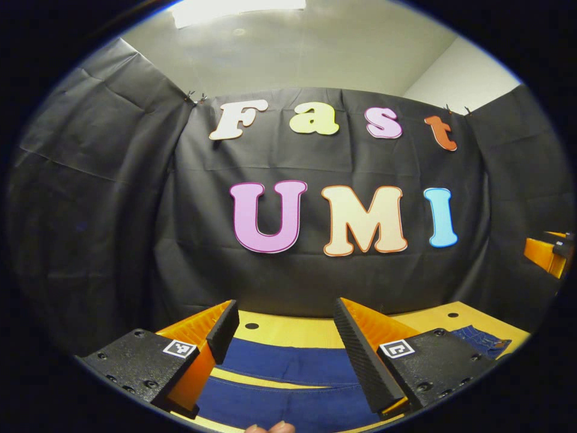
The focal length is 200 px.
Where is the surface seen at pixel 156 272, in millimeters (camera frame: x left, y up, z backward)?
(626, -299, -720)

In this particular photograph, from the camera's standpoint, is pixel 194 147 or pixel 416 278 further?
pixel 194 147

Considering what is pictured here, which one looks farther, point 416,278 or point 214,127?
point 214,127

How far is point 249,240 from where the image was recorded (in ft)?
2.330

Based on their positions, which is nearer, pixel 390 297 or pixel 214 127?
pixel 390 297

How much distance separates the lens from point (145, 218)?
0.698 m

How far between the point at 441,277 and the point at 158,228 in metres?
1.332

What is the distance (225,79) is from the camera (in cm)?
106.2

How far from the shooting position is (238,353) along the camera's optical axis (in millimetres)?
394

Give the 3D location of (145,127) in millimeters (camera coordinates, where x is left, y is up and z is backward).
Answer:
(703, 505, -655)

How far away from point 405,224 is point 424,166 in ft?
1.099

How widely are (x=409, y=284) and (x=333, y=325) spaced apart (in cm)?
37.1

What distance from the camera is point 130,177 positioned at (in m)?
0.606

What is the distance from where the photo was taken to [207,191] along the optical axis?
76.2 centimetres

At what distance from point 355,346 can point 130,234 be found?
89.8 centimetres

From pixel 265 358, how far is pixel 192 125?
46.60 inches

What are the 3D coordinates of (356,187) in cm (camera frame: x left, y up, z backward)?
(-25.9, 12.8, -69.7)

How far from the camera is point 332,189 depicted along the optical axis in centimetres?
70.0

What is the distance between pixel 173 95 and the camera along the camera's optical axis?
0.782m

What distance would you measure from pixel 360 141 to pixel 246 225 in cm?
62.6

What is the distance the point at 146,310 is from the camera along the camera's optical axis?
61.0cm
